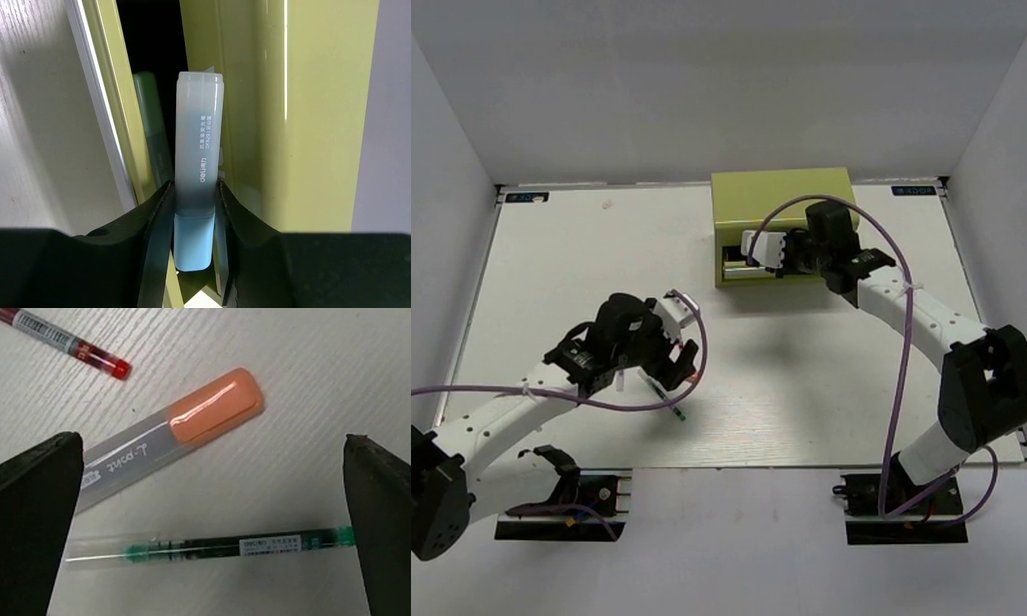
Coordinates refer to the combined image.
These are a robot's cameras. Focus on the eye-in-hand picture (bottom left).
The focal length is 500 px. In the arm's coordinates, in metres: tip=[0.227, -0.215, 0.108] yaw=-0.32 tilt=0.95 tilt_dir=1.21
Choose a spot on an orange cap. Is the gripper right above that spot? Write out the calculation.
Orange cap: pixel (176, 428)
Where the gripper would land: (207, 436)
Error right in the image ~ -0.015 m
Error up in the image ~ 0.004 m
Image right, in the arm's axes = (cos(yaw), sin(yaw)) = (cos(-0.32), sin(-0.32)) = (0.949, -0.315)
Image up, in the arm's axes = (-sin(yaw), cos(yaw)) = (0.315, 0.949)
Move = error right * image right + error up * image up = -0.015 * (0.949, -0.315) + 0.004 * (0.315, 0.949) = (-0.013, 0.009) m
Goal = tip + move = (0.227, -0.215) + (-0.013, 0.009) = (0.214, -0.206) m
Length of the move = sqrt((-0.013)**2 + 0.009**2) = 0.016 m
Lined up (within 0.02 m)? 0.016 < 0.02, so yes
